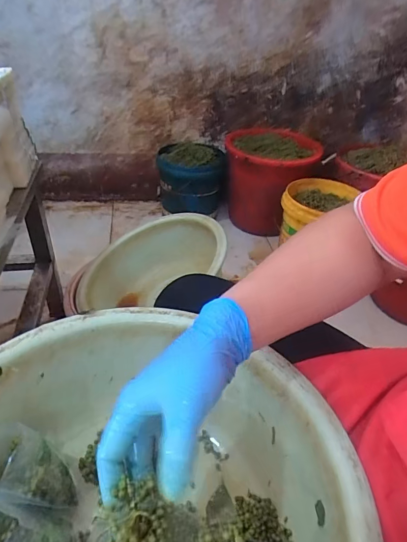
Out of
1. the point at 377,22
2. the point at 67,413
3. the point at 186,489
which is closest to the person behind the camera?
the point at 186,489

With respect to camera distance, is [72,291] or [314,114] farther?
[314,114]

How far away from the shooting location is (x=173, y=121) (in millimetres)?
1459

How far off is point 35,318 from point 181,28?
109.9cm

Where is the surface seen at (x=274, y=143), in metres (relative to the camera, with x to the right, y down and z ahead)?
(0.249, -0.452, 1.312)

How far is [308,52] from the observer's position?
1395 mm

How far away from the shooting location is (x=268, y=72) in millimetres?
1423

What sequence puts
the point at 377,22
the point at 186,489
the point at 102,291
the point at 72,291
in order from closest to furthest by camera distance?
the point at 186,489, the point at 72,291, the point at 102,291, the point at 377,22

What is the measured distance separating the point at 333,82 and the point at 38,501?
1.599 meters

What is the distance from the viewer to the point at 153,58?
1297 millimetres

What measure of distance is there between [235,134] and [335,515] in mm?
1383

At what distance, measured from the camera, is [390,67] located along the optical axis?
4.732 ft

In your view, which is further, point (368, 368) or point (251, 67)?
point (251, 67)

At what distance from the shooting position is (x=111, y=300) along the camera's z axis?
1037mm

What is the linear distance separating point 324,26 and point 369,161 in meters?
0.526

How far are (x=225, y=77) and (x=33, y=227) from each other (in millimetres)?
972

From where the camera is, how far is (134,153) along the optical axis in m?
1.504

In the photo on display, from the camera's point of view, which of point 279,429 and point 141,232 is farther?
point 141,232

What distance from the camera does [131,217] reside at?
58.80 inches

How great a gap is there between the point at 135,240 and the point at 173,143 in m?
0.649

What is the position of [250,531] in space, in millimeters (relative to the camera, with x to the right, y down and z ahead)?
(47, 257, 367)

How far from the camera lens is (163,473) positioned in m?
0.233

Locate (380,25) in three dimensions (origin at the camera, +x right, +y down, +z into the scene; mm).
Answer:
(651, -905, 1370)
